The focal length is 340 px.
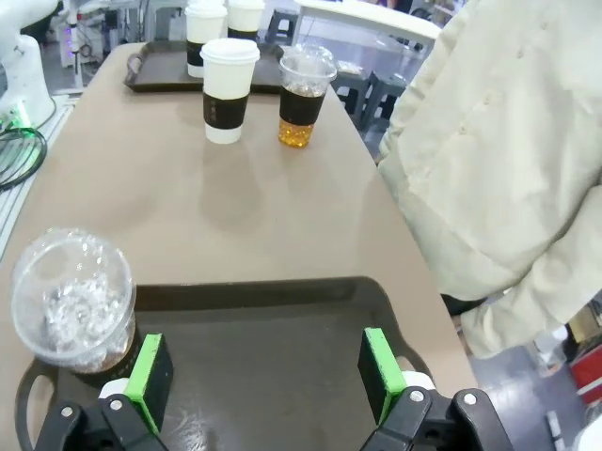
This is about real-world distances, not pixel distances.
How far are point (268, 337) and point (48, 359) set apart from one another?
231mm

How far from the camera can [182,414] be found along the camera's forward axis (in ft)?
0.91

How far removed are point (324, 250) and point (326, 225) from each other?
1.77 inches

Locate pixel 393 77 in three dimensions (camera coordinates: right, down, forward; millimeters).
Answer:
(683, -1156, 2270)

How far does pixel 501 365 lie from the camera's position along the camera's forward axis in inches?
52.51

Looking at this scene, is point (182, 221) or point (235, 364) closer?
point (235, 364)

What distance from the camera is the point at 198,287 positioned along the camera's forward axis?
344 millimetres

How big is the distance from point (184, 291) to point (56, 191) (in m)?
0.29

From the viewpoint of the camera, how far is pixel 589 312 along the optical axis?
4.435 feet

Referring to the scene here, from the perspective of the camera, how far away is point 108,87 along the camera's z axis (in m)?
0.63

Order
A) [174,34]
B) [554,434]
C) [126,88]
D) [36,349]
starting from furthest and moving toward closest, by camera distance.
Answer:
[174,34], [554,434], [126,88], [36,349]

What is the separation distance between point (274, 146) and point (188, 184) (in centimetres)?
17.7

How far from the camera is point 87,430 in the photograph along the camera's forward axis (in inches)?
2.82

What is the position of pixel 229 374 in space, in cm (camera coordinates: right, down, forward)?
(-7.2, 14.0, 31.5)

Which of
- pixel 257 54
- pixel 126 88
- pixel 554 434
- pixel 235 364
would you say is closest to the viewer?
pixel 235 364

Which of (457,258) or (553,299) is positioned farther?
(457,258)

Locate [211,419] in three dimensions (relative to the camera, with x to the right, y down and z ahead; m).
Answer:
(-0.085, 0.175, 0.281)

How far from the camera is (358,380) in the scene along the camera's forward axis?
1.102 ft

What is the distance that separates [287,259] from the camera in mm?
428

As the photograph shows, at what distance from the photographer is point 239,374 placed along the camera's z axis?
0.32 m

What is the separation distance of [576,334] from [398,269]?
171.9 cm

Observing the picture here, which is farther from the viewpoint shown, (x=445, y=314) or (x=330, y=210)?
(x=330, y=210)

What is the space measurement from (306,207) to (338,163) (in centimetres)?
13.6
